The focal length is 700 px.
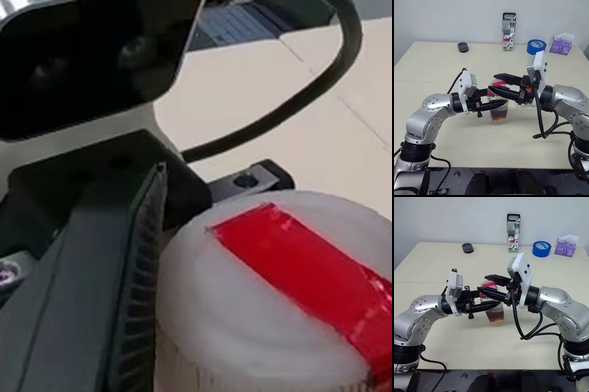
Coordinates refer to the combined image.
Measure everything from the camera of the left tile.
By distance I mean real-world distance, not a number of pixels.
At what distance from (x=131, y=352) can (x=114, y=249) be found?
1.3 centimetres

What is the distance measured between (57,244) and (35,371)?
2.0 cm

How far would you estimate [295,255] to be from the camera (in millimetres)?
83

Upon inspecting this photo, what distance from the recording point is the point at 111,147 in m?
0.159

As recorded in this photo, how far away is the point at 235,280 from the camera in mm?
84

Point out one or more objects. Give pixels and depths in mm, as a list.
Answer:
- red-and-white cap (295, 338): 80 mm

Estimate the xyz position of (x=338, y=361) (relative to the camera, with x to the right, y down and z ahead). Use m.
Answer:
(0.016, 0.018, 0.079)

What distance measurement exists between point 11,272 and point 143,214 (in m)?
0.056

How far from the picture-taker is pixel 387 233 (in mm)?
89

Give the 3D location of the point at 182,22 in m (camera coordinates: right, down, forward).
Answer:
(-0.003, -0.033, 0.129)

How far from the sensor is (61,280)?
73mm

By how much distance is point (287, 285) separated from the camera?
0.082 metres

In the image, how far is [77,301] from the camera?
0.228ft

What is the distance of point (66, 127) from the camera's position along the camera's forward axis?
14.8 centimetres
